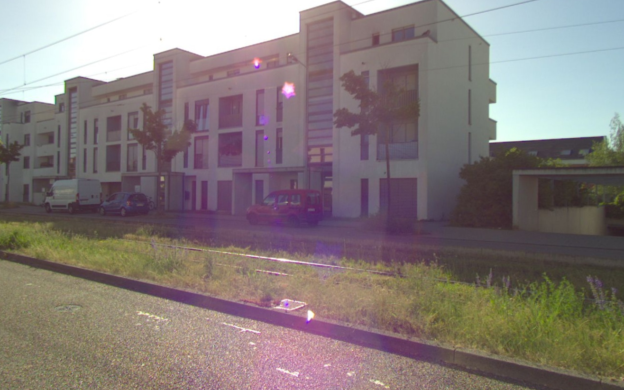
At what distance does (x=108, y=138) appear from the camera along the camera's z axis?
43.9 meters

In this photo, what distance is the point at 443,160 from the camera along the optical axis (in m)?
28.1

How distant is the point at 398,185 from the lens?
27.2 m

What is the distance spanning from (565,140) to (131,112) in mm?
58906

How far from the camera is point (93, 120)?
4519cm

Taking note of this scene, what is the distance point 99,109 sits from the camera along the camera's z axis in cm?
4455

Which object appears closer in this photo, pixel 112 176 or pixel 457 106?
pixel 457 106

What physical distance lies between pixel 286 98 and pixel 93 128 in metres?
24.3

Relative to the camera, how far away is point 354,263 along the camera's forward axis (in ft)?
33.5

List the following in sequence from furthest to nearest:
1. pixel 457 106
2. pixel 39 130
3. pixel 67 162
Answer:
pixel 39 130 → pixel 67 162 → pixel 457 106

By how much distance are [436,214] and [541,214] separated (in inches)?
207

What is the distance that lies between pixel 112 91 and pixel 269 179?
76.8 ft

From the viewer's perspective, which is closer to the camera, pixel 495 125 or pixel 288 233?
pixel 288 233

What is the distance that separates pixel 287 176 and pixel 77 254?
24429 millimetres

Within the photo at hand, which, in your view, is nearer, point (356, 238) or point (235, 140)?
point (356, 238)

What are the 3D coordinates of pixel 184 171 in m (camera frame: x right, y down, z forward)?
(-10.29, -1.83, 37.30)

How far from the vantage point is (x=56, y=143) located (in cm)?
4942

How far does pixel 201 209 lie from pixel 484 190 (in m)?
21.3

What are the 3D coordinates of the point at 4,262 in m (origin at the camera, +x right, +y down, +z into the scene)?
(-6.16, 1.33, 9.01)

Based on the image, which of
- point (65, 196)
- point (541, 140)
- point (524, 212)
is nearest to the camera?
point (524, 212)

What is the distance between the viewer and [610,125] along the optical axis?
52.8 metres

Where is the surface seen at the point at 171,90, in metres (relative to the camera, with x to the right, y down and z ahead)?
(-11.59, -8.38, 38.05)

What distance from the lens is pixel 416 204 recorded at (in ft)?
87.4
